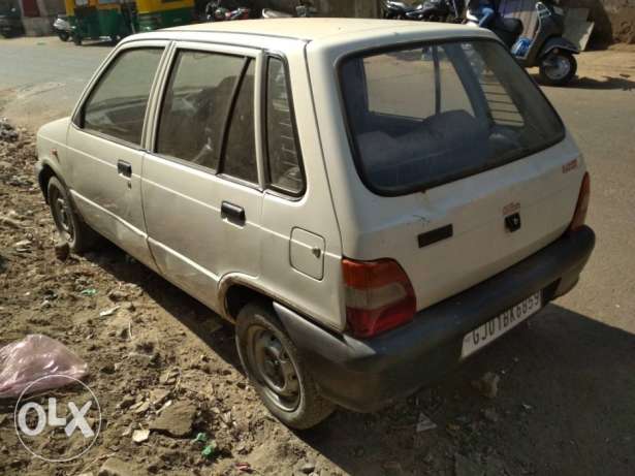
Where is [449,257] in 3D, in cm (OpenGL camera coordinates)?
(53, -8, -226)

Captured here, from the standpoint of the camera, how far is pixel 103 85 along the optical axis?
3.73 meters

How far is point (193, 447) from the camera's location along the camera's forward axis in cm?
268

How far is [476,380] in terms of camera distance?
2967 millimetres

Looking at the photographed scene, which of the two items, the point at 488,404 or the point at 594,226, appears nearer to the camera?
the point at 488,404

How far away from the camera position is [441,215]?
2201mm

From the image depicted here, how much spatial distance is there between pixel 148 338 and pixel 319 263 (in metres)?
1.79

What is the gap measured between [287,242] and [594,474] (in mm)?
1649

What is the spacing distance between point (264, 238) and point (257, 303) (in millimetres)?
407

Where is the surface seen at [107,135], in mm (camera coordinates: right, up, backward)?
(-1346, 657, -3611)

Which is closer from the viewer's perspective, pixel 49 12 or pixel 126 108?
pixel 126 108

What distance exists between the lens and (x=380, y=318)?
215cm

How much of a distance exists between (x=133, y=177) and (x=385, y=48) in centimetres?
169

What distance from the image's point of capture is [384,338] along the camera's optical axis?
2.16 metres

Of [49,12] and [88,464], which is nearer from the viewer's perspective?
[88,464]

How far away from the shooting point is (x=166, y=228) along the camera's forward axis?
3.13 m

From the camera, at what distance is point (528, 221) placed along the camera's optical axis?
2.55 metres

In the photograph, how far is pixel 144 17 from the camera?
17.1 m

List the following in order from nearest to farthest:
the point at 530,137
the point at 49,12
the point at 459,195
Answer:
the point at 459,195
the point at 530,137
the point at 49,12

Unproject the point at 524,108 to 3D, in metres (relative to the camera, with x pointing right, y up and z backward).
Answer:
(1.04, 0.65, -2.84)

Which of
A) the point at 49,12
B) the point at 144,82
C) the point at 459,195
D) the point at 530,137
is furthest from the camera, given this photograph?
the point at 49,12

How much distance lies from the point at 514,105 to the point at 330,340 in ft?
5.15

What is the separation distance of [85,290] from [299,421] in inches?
88.8
